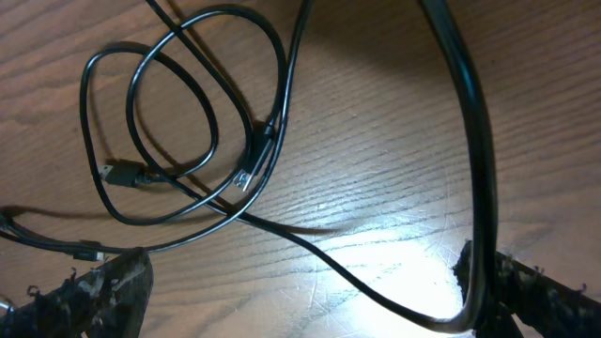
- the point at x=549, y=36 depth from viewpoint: 0.150 m.
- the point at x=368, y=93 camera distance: 0.174 m.
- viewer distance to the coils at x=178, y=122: 0.204 m.
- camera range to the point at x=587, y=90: 0.152 m.
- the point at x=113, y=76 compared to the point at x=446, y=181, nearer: The point at x=446, y=181.
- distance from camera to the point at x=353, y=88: 0.175 m.
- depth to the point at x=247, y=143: 0.193 m.
